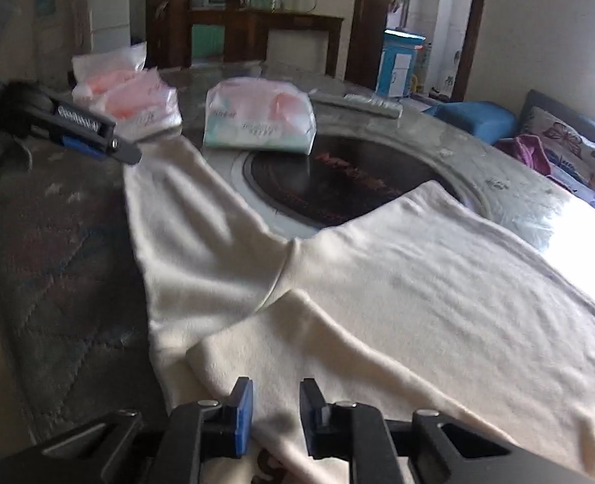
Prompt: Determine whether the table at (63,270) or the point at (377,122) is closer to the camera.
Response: the table at (63,270)

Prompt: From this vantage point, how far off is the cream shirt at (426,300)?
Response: 24.0 cm

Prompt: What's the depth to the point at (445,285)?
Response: 25.6 cm

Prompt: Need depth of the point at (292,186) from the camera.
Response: 36.2 cm

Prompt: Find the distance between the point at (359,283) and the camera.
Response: 24.5 cm

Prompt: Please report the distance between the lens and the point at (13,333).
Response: 18.1 cm

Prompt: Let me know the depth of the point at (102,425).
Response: 7.2 cm

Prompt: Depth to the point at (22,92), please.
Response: 18.1 cm

